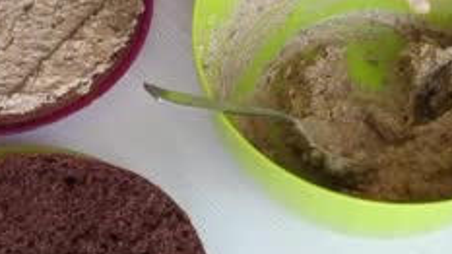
Compute the norm of the vector from the point at (274, 0) to the spoon at (245, 113). (in cm) Digits only. Answer: 12.0
I'm wondering how far the point at (383, 51) is from the point at (70, 237). (in cm) Digits only. Answer: 25.5
Quick one: depth of the spoon at (245, 113) in cm? Digits only. Answer: 97.3
How far is the point at (274, 0) from where the picture was taken in cm? Digits only. Answer: 106.6
Depth of the point at (161, 39) from the viewer in cm? Digits only. Answer: 107.6
Find the distance between the point at (70, 237) and the camera. (in cm) Digits only. Answer: 97.0
How much distance separates the camera from the point at (383, 51) in cm? Digits only. Answer: 107.4
